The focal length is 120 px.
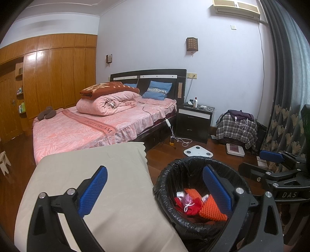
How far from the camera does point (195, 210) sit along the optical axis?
0.318 meters

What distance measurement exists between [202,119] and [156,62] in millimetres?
1349

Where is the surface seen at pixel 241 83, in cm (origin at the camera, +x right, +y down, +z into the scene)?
(127.4, -71.2, 130.6)

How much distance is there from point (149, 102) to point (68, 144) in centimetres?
127.8

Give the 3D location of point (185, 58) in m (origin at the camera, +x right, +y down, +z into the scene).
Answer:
(0.498, -1.209, 1.632)

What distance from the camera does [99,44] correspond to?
8.329ft

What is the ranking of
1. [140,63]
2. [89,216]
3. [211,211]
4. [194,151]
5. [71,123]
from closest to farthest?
[89,216] < [211,211] < [71,123] < [194,151] < [140,63]

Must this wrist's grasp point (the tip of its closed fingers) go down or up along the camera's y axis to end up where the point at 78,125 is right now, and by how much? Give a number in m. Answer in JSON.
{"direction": "up", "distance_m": 0.096}

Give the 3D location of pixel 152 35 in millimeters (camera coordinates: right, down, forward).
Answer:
(-45, -1867, 1740)

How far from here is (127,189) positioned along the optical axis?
1.138 feet

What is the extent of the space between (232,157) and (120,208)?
1.461 meters

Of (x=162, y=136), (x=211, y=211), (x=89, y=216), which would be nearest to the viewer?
(x=89, y=216)

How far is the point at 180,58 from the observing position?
5.494 ft

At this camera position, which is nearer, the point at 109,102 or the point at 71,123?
the point at 71,123

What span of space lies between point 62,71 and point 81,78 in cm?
62.5

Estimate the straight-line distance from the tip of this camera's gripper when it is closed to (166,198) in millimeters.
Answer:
211

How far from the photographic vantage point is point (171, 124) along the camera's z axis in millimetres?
1674

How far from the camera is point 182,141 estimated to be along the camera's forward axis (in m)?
1.643

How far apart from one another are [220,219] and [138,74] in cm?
245.7

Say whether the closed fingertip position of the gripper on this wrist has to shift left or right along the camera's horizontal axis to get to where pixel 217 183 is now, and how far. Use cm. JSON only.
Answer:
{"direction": "right", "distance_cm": 5.3}

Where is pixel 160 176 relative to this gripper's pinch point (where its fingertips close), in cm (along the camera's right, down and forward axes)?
(1.9, 10.8, 23.1)

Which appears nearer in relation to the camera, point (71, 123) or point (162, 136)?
point (71, 123)

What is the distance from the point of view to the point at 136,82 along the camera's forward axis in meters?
2.255

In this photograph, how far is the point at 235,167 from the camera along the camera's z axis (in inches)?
41.91

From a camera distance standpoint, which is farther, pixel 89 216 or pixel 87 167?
pixel 87 167

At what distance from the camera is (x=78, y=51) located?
2.232 m

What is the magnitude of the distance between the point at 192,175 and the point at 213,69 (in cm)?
168.7
